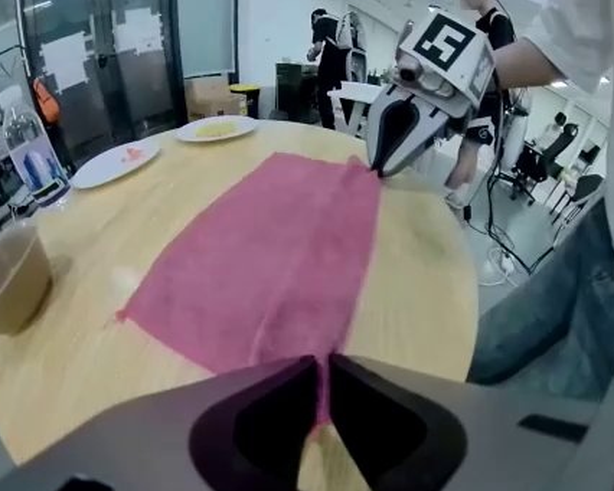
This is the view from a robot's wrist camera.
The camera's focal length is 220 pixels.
The actual distance between pixel (313, 72) and the towel at pixel (273, 265) is close to 332.7 cm.
Measured from the camera, the closer of the towel at pixel (273, 265) and pixel (453, 221) is the towel at pixel (273, 265).
The z-distance from the camera to pixel (430, 124) is 20.4 cm.
The distance between the lens and pixel (451, 360) is 11.6 cm.
From the lens, pixel (402, 274) is about 16.5 cm away.
Relative to the camera, pixel (434, 284) sits at a depth of 15.9 cm.
